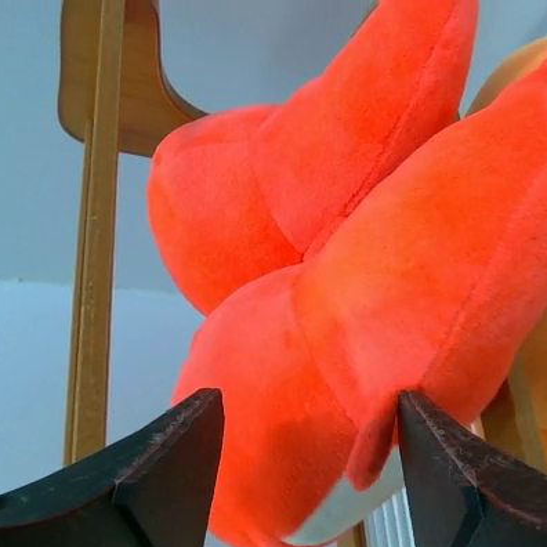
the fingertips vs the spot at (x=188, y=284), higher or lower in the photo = lower
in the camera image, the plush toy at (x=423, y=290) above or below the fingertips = above
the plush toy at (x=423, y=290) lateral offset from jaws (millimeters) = 32 right
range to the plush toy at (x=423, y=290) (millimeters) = 153
